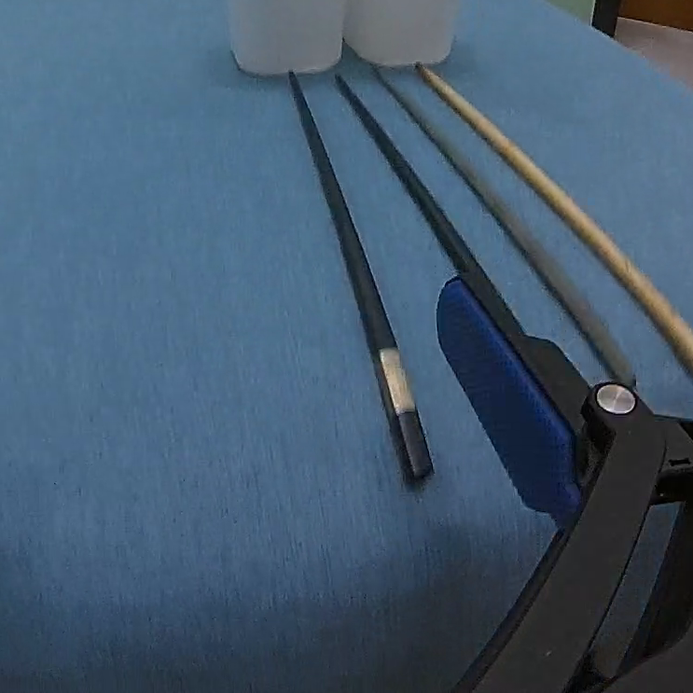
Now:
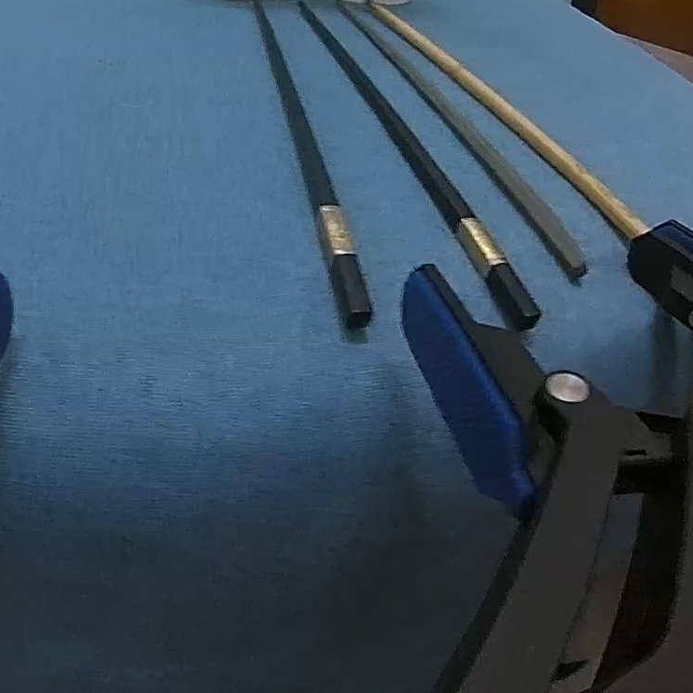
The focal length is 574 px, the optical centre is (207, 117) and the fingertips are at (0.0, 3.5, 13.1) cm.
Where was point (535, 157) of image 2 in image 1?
[586, 252]
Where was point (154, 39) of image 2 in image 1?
[192, 139]
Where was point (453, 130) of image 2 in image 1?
[504, 227]
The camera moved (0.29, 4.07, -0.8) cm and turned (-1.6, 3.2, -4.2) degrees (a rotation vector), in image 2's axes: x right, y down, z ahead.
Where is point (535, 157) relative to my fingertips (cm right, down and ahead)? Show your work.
Same point in image 1: (586, 252)
Lens distortion: too large to triangulate
Estimated depth ~ 20.2 cm
Right of the camera ~ 13.1 cm
Down from the camera ~ 1.6 cm
From the fingertips = (right, down, depth) - fingertips = (13.1, 1.6, 20.2) - (0.0, 3.5, 13.1) = (13.1, -1.9, 7.1) cm
Between the fingers? no
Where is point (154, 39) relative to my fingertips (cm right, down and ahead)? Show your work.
Same point in image 1: (192, 139)
Lens distortion: small
With the camera's turn undone = (192, 139) rotated by (1.6, -3.2, 4.2) degrees = (159, 121)
Parallax in y = 121 - 39 = 82 px
Pixels from centre = 121 - 117 = 4 px
Depth = (focal length * move down - pixels from centre * move ahead) / parallax = (574 * 4.07 - 4 * (-0.8)) / 82 = (2336.18 - (-3.2)) / 82 = 2339.38 / 82 = 28.5 cm
Right of the camera = (x - centre x) * depth / focal length = (154 - 207) * 28.5 / 574 = -2.6 cm
Down from the camera = (y - centre y) * depth / focal length = (39 - 117) * 28.5 / 574 = -3.9 cm
From the fingertips = (right, down, depth) - fingertips = (-2.6, -3.9, 28.5) - (0.0, 3.5, 13.1) = (-2.6, -7.4, 15.4) cm
Between the fingers? no
